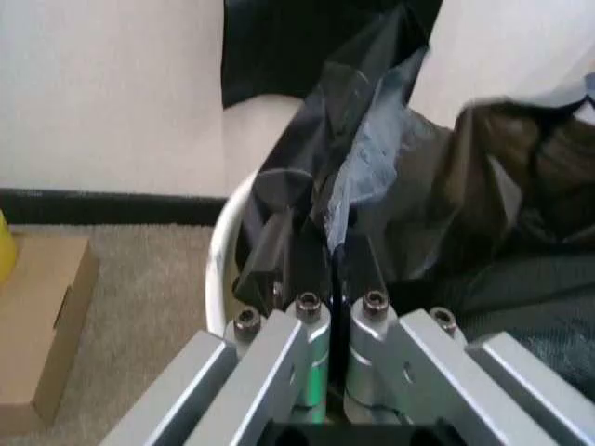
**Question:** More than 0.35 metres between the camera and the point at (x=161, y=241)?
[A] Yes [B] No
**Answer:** A

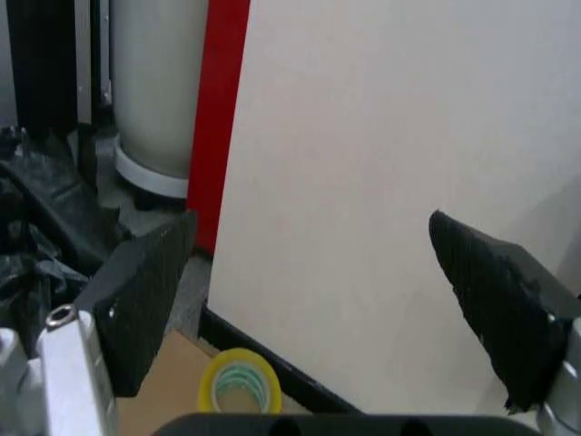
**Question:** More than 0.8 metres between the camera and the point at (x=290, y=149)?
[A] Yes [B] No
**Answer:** B

